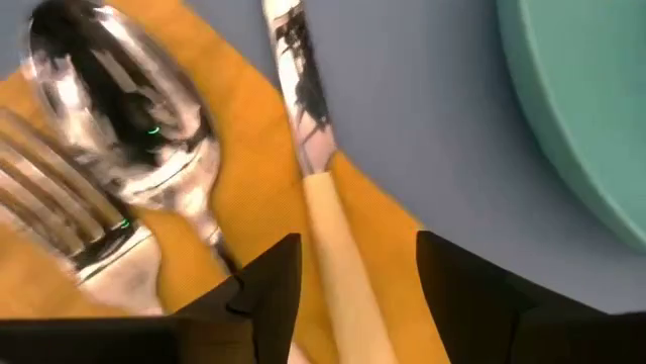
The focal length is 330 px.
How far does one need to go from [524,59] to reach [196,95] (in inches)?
4.51

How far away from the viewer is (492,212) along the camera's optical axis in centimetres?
13.2

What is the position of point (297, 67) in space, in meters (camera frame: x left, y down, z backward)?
(0.010, -0.041, -0.114)

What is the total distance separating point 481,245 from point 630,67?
0.102 m

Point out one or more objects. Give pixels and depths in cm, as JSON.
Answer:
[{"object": "spoon", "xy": [120, 111], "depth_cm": 9.4}, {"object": "fork", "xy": [61, 202], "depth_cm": 9.0}, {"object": "knife", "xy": [314, 173], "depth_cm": 11.1}]

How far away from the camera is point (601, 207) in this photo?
125 mm

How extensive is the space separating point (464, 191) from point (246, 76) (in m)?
0.093

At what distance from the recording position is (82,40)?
0.299 ft

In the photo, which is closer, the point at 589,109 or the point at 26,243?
the point at 26,243

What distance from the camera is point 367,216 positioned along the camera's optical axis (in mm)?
115

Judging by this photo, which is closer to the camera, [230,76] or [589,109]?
[230,76]

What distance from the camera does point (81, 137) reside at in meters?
0.092

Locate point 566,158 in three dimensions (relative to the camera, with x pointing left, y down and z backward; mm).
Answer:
(-91, -10, -122)

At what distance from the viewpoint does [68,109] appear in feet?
0.298

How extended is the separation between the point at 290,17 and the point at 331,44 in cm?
1.7

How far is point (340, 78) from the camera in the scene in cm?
12.1

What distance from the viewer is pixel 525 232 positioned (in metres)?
0.134
